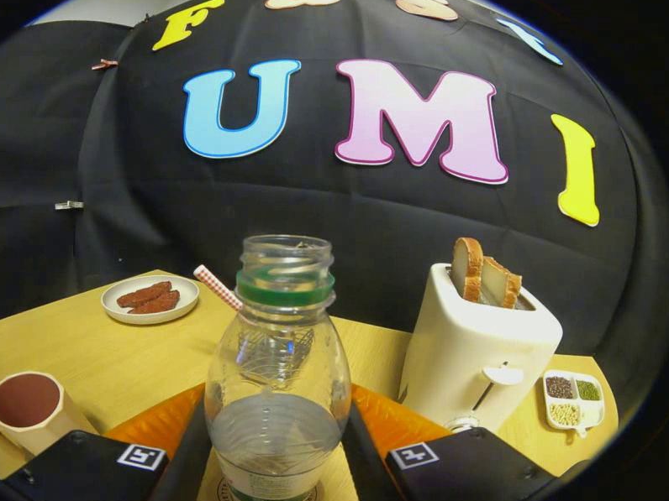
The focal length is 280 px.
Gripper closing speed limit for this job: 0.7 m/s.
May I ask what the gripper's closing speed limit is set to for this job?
0.7 m/s.
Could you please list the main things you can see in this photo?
I can see a clear bottle, a toaster with bread, a plate of food, a cup, a small divided dish, a table, gripper fingers and colourful letters on a black cloth.
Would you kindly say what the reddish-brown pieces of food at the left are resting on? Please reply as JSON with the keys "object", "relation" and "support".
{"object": "reddish-brown pieces of food", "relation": "on", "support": "white plate"}
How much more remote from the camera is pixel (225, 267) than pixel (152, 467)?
~571 millimeters.
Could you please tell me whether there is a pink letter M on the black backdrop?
Yes, there is.
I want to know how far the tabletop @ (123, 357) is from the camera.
~264 millimeters.
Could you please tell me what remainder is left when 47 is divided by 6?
The remainder is 5.
